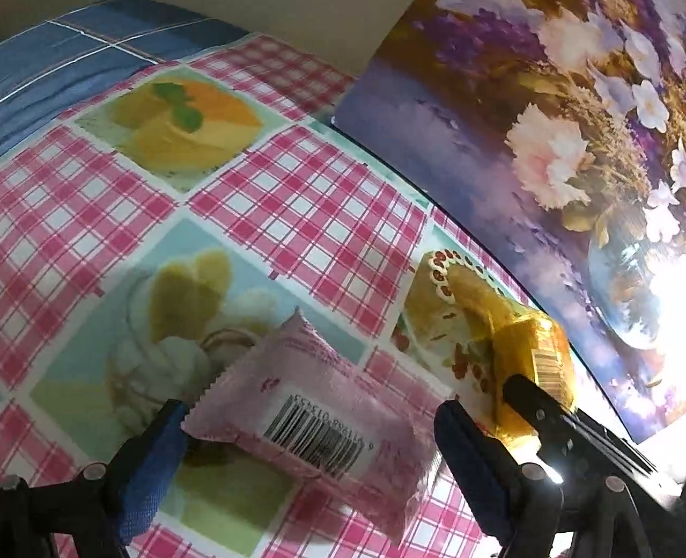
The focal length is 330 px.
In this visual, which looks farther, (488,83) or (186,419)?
(488,83)

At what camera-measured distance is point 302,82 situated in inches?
10.59

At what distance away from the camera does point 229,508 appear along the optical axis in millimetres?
99

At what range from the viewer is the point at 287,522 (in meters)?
0.106

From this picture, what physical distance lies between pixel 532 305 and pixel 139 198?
31.1cm

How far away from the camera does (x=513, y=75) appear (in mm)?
183

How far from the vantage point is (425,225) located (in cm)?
23.4

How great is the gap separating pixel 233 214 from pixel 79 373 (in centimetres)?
10.9

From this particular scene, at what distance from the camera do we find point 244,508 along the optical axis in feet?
0.334

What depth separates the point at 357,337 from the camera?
0.532ft

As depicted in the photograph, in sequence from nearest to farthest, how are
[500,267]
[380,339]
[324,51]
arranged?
[380,339], [500,267], [324,51]

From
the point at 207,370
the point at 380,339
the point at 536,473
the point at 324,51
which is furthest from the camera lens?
the point at 324,51

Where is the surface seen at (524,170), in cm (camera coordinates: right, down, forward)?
(14.1, -8.6, 21.7)

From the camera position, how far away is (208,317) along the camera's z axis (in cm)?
13.3

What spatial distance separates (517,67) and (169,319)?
0.271 m

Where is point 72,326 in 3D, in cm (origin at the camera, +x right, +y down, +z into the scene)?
(-11.2, 1.7, 10.2)

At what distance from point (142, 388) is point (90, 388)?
0.89 inches

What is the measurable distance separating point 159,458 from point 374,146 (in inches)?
9.65

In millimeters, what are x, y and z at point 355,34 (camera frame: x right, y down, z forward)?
(21, -260, 279)

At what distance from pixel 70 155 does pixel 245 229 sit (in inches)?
4.82

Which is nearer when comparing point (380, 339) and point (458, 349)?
point (380, 339)

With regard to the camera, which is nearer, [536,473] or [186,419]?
[536,473]

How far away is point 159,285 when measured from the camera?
129mm
